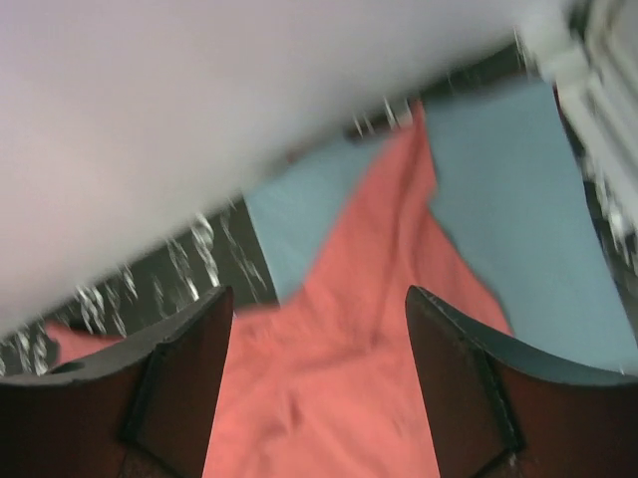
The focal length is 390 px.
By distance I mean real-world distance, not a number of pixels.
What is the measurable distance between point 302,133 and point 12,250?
30.1 centimetres

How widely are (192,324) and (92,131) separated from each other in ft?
0.728

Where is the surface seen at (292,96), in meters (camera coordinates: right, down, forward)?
(-0.024, -0.117, 0.309)

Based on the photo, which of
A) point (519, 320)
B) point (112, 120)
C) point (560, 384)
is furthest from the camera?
point (519, 320)

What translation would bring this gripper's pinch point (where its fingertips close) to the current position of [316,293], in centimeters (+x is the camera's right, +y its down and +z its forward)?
(-0.4, 2.4, 19.3)

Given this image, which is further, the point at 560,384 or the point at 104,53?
the point at 104,53

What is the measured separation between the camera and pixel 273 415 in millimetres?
403

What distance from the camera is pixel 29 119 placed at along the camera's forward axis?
0.764 feet

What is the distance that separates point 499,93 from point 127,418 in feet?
0.984

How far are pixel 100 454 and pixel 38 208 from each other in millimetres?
333

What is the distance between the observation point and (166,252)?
0.483 metres

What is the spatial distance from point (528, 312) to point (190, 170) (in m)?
0.305

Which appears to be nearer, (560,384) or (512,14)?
(560,384)

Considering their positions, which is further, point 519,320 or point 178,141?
point 178,141

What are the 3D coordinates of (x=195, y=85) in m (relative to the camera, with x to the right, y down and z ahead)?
(-0.085, -0.105, 0.258)

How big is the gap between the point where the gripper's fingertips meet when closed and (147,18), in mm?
171

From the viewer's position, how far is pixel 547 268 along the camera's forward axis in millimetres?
274

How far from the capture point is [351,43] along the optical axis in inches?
10.88

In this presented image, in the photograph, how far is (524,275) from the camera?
0.920 feet

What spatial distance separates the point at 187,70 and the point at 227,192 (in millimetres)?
195

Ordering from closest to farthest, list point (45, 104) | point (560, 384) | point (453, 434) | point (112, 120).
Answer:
point (560, 384)
point (453, 434)
point (45, 104)
point (112, 120)

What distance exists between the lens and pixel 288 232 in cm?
35.6

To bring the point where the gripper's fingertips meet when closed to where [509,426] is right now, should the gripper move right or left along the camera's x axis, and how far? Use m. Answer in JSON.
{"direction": "right", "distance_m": 0.035}

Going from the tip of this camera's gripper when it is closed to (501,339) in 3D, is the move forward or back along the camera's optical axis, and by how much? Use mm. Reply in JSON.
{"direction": "back", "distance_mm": 57}

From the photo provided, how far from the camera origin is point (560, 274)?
27.2cm

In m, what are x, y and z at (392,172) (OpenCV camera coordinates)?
(0.053, -0.054, 0.301)

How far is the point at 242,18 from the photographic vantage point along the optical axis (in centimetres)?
22.3
